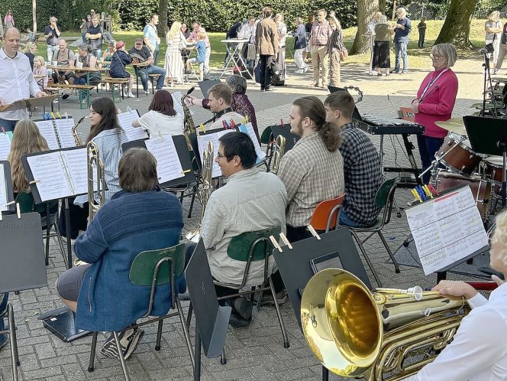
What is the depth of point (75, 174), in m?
5.461
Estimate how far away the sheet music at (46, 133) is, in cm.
660.9
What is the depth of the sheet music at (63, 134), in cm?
670.7
